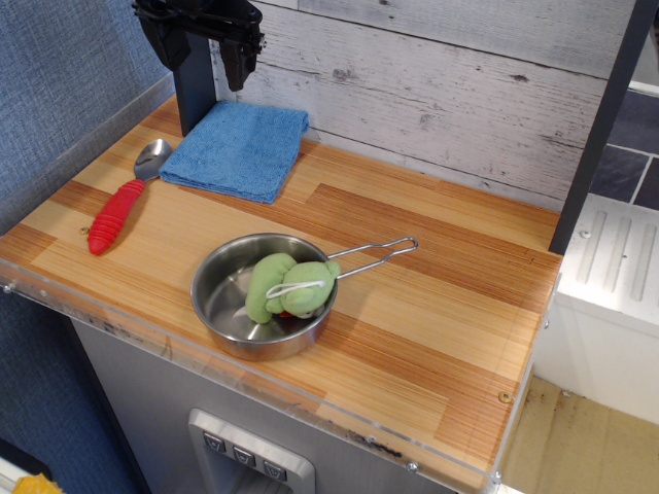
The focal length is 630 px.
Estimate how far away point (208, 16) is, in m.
0.411
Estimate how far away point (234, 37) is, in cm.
41.9
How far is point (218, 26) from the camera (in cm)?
43.0
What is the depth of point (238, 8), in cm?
41.1
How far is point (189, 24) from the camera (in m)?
0.434
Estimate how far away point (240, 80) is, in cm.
45.1
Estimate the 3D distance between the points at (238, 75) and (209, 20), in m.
0.041
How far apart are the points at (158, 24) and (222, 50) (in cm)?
5.4
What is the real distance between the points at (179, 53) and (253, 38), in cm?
8.4
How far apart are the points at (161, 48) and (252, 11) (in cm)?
8.7
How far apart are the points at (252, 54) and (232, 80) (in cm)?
2.5
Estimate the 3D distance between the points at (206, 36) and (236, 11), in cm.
3.8
